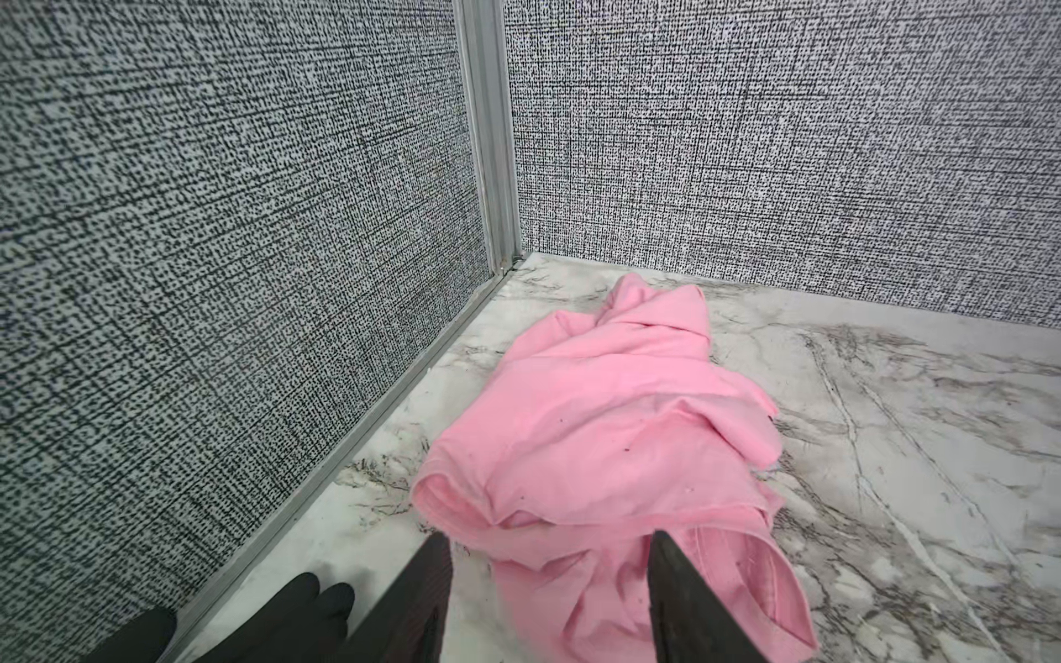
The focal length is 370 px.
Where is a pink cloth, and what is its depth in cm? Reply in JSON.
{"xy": [605, 443], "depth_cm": 23.8}
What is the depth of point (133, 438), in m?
0.218
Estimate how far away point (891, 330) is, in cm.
36.8
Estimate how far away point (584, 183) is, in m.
0.495
